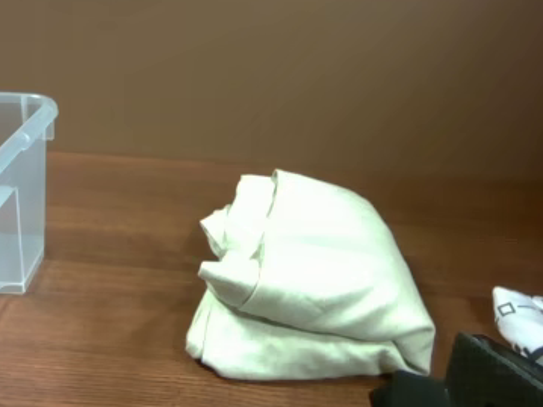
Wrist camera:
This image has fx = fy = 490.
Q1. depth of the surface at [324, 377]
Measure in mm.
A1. 341 mm

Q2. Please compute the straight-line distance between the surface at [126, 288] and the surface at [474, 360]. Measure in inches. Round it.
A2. 13 in

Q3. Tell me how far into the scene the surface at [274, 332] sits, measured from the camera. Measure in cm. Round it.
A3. 34 cm

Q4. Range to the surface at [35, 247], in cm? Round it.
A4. 39 cm

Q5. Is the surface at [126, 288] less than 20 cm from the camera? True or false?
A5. false

